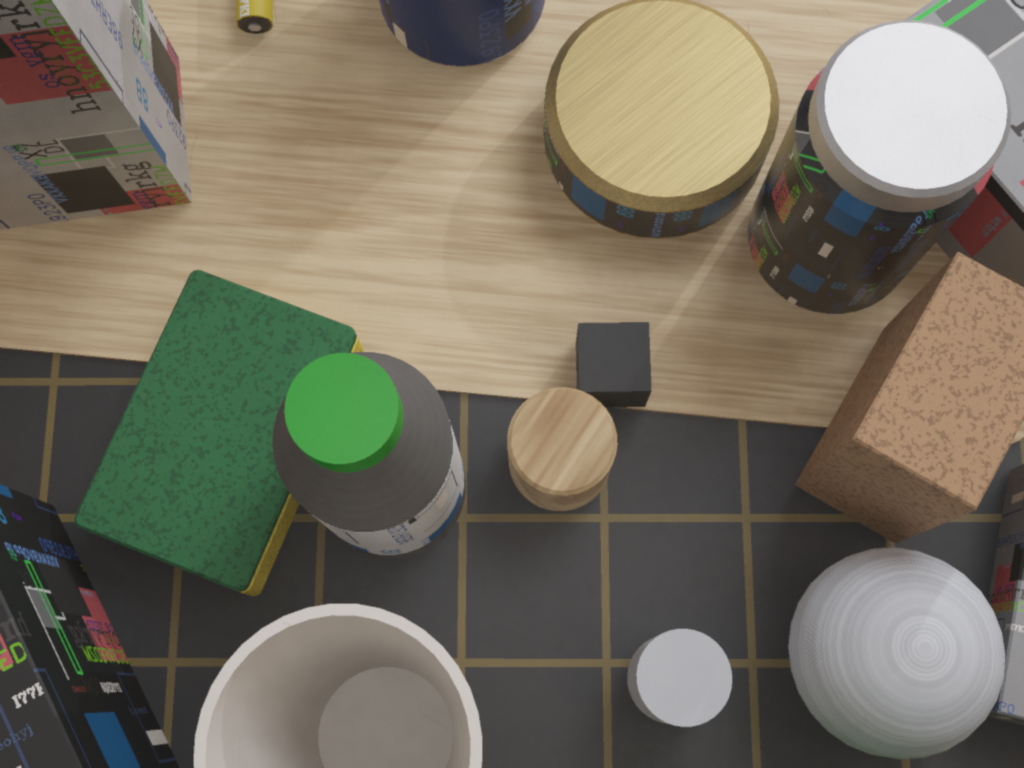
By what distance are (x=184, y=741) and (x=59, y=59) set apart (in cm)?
23.0

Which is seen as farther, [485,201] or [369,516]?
[485,201]

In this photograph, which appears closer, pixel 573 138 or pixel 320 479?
pixel 320 479

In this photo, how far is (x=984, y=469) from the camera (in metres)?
0.366

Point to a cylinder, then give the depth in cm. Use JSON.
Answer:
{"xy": [680, 678], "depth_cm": 39.8}

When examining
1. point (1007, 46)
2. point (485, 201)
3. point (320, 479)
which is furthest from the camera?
point (485, 201)

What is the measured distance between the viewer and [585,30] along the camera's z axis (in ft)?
1.499

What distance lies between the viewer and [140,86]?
1.395 feet

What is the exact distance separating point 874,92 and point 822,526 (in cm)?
16.0

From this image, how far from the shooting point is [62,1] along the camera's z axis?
0.349m

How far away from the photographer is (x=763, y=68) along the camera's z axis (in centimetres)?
45.2

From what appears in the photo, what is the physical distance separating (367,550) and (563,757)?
0.323ft

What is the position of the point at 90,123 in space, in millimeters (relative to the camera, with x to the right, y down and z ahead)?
(-137, -85, 409)

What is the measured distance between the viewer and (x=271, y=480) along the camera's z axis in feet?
1.401

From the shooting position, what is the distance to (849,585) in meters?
0.392

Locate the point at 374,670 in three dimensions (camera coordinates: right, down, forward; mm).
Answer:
(-48, 100, 436)

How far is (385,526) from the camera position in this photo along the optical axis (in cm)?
36.8

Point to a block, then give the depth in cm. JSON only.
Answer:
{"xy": [614, 362], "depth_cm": 43.7}

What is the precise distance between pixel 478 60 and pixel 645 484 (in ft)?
0.575
